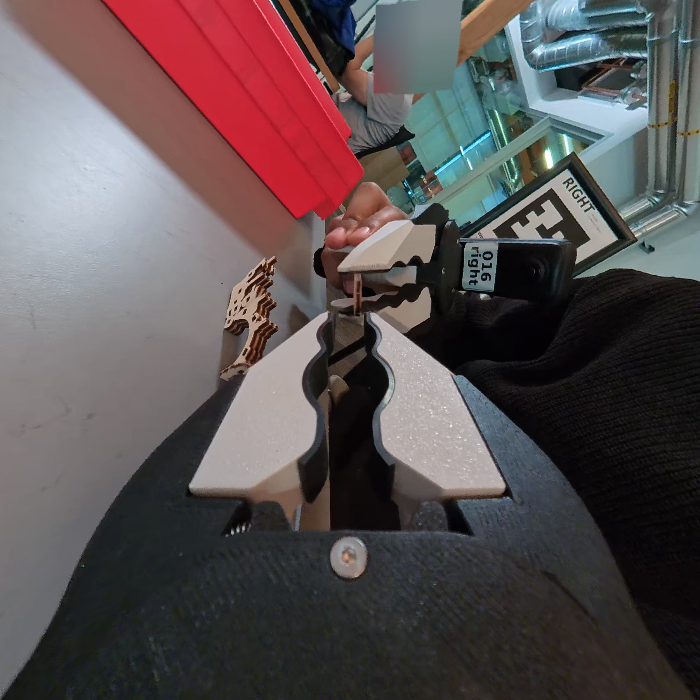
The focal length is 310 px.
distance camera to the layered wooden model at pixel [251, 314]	7.1 in
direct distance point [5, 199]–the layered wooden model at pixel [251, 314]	4.2 in
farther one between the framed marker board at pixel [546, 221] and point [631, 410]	the framed marker board at pixel [546, 221]
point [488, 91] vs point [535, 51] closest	point [535, 51]
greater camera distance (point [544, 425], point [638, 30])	point [638, 30]
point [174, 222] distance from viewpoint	8.1 in
